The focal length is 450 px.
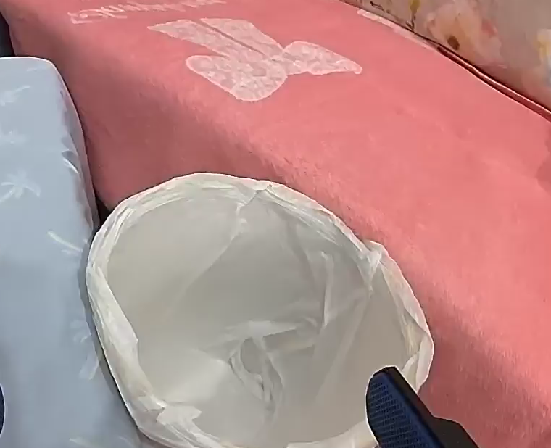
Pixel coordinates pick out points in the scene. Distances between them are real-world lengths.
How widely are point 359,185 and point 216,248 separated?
0.480ft

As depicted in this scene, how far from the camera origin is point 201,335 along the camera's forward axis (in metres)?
0.486

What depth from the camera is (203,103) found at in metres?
0.448

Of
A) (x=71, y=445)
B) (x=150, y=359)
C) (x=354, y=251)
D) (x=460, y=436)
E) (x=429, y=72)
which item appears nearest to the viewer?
(x=460, y=436)

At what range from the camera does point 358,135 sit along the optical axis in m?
0.481

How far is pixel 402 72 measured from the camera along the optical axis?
68.6 centimetres

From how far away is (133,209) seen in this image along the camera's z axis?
1.076 feet

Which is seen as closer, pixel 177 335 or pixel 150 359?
pixel 150 359

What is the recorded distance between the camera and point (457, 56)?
35.02 inches

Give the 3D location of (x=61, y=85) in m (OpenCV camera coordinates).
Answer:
(-0.258, -0.178, 0.496)

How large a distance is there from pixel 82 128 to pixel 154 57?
0.547 ft

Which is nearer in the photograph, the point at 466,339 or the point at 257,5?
the point at 466,339

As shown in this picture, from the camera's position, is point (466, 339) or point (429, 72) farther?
point (429, 72)

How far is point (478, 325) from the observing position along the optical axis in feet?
1.119

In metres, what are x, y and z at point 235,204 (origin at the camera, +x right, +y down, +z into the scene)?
(-0.035, -0.017, 0.398)

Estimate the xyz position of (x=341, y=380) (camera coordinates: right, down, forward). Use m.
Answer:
(0.065, 0.143, 0.397)

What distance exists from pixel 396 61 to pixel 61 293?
0.656 metres

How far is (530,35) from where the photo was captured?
2.437 ft

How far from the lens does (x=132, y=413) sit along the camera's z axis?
0.222 metres

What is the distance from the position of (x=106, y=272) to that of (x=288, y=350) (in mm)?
256

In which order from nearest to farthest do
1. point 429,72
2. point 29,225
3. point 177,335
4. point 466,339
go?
point 29,225, point 466,339, point 177,335, point 429,72

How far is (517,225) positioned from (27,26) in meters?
0.748

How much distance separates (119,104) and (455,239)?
0.404 m
